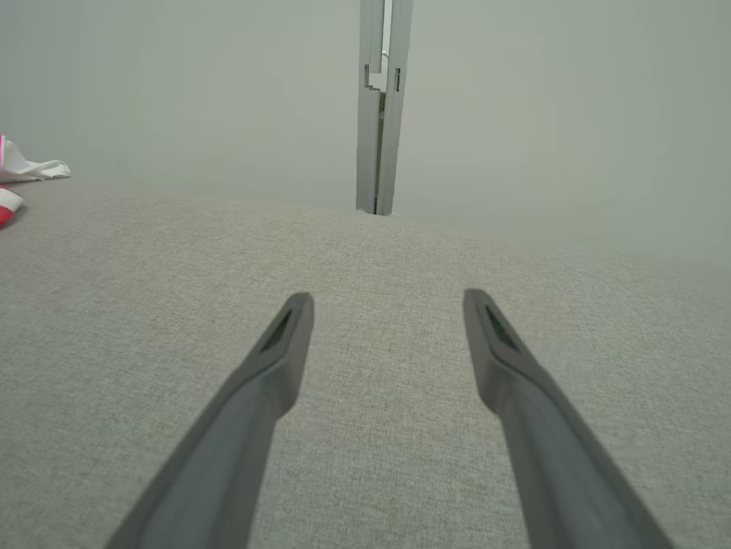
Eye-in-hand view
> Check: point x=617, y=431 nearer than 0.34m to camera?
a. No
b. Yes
b
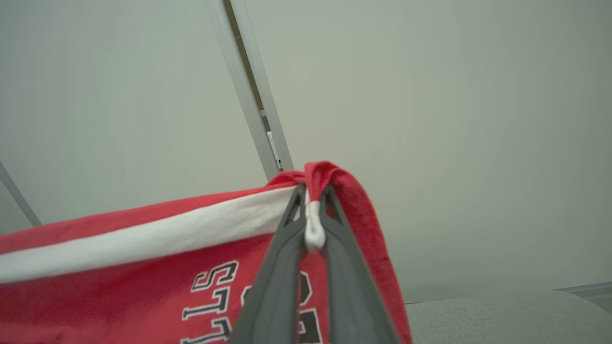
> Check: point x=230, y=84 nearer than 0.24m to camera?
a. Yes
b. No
b
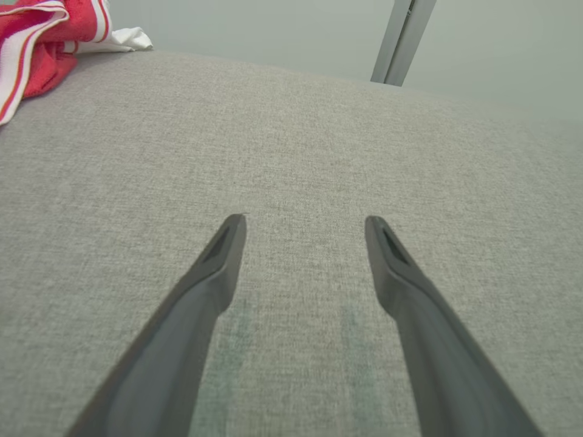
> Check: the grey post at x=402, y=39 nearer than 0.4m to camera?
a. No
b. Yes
a
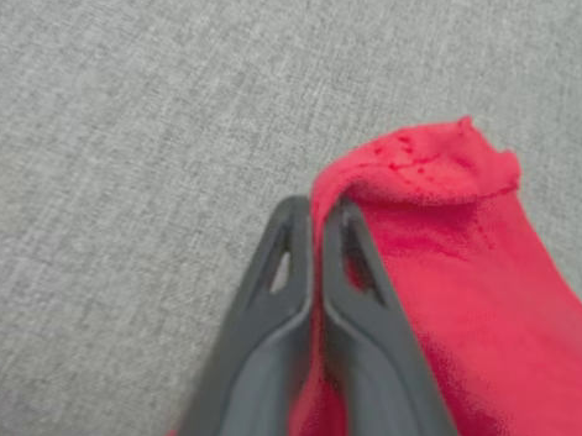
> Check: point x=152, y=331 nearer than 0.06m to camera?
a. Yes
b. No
b
